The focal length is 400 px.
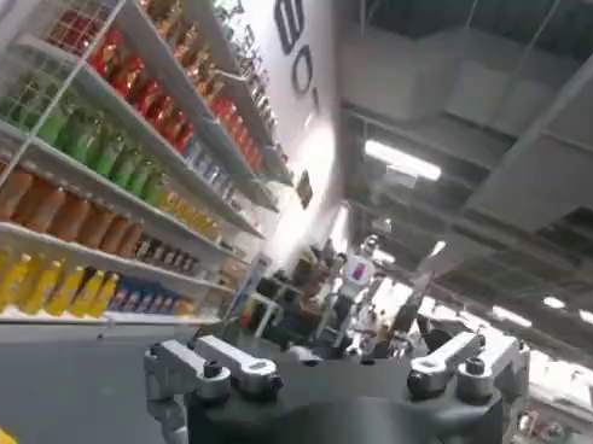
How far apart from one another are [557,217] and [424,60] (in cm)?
260.4

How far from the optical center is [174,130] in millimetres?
1949

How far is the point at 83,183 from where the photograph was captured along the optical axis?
165.3cm

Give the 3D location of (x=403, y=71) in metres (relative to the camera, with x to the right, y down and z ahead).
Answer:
(1.173, -1.634, 4.328)

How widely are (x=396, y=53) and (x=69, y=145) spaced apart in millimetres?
3654

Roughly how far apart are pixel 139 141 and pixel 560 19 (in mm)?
3373

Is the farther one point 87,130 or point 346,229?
point 346,229

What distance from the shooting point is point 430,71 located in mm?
4177

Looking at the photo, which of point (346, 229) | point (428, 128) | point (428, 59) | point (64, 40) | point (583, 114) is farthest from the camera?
point (346, 229)

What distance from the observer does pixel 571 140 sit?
346.8cm

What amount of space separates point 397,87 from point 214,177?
2.895 m

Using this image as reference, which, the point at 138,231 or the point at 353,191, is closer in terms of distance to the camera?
the point at 138,231

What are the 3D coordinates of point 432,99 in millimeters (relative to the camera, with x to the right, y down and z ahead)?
(1629, -1459, 4718)

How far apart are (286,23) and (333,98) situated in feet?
6.795

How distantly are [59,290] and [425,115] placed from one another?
4.598 meters

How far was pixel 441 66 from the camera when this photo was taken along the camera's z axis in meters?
4.093

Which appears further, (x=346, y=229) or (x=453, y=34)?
(x=346, y=229)

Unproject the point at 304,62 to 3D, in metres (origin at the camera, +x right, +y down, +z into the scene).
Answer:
(0.083, -1.525, 3.844)

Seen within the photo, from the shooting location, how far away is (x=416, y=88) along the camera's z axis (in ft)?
14.617

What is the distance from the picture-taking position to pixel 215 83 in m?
2.259

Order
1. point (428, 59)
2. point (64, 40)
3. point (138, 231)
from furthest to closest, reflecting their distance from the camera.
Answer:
point (428, 59)
point (138, 231)
point (64, 40)

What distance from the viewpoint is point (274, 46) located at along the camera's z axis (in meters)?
3.179

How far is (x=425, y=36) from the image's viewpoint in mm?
4065
